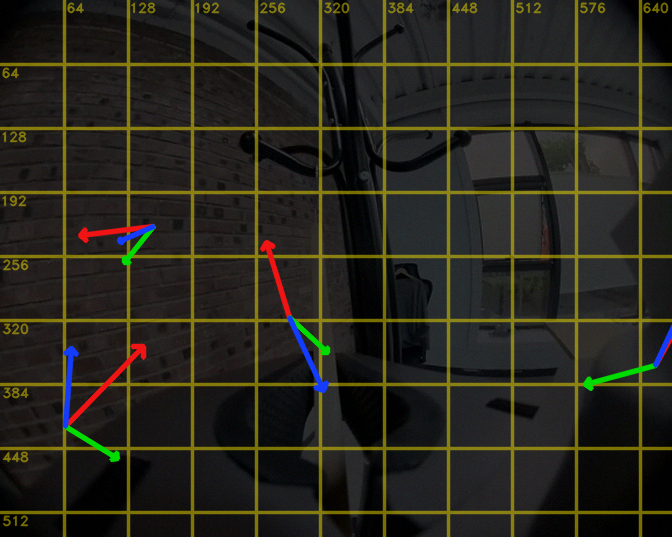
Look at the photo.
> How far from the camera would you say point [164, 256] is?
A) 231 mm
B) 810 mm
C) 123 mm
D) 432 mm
D
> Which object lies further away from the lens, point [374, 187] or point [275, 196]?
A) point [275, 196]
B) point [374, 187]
A
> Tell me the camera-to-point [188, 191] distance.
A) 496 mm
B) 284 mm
A
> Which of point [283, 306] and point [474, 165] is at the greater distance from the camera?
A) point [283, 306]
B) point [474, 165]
B
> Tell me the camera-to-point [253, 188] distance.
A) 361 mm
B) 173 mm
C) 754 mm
C
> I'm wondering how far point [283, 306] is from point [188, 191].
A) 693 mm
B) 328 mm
A
